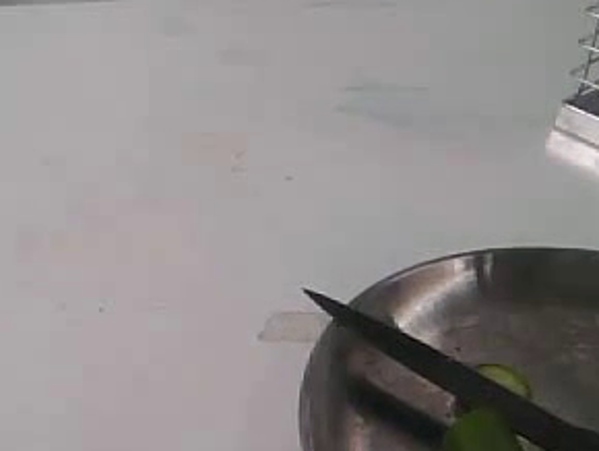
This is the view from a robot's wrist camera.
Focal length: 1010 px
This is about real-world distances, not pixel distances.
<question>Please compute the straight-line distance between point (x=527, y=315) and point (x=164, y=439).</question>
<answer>176 mm.</answer>
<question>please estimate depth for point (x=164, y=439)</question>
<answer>355 mm.</answer>
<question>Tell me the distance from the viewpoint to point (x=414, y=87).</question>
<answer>681 mm.</answer>
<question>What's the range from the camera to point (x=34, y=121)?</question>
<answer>575 mm.</answer>
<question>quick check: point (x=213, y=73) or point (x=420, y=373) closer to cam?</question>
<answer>Point (x=420, y=373).</answer>
